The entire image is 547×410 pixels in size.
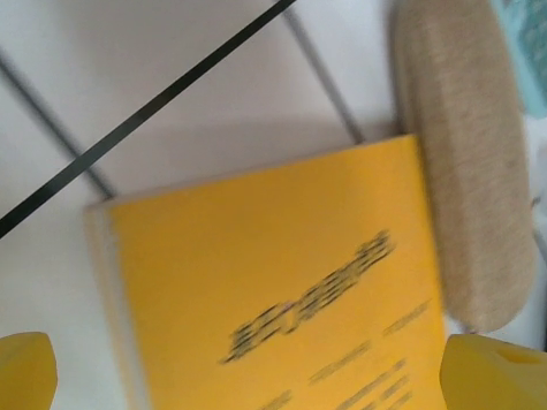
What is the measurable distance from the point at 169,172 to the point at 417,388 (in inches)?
5.47

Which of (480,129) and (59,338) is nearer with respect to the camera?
(59,338)

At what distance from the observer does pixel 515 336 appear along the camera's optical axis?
28.7 centimetres

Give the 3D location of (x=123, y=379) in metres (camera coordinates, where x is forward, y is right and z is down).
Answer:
(0.131, -0.044, 0.051)

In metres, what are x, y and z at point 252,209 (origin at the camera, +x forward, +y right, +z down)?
(0.143, -0.007, 0.001)

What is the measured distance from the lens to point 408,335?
0.637 ft

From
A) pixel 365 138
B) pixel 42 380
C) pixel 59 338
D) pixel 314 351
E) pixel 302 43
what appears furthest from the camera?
pixel 365 138

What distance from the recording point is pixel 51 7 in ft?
0.398

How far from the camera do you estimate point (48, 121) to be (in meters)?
0.121

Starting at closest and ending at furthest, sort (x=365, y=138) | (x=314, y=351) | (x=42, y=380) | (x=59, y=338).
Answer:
1. (x=42, y=380)
2. (x=59, y=338)
3. (x=314, y=351)
4. (x=365, y=138)

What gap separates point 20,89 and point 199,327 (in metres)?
0.082

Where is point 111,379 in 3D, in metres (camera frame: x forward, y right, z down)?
(0.131, -0.047, 0.051)

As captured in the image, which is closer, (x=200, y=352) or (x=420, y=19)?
(x=200, y=352)

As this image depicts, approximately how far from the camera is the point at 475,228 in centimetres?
20.2

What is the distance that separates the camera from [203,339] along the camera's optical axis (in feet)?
0.431

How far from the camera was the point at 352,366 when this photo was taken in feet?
0.563

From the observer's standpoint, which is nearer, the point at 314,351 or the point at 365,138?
the point at 314,351

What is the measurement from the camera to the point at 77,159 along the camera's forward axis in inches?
4.95

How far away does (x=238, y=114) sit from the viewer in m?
0.161

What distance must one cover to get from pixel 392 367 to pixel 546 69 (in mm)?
216

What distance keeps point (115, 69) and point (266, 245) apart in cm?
7.2

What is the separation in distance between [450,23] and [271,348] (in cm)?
15.4

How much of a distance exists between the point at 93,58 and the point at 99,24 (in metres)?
0.011
